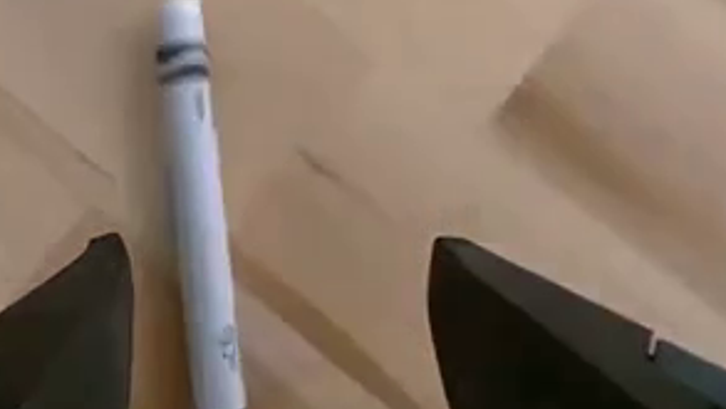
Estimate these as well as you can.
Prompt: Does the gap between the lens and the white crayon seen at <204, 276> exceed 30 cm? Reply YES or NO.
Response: NO

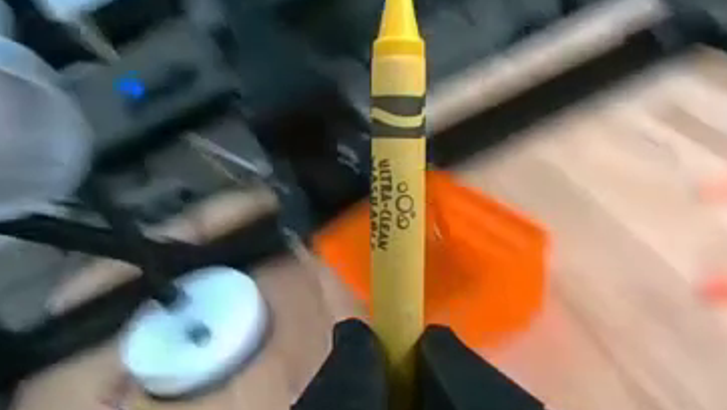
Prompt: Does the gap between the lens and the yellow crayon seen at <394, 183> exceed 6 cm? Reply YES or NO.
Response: YES

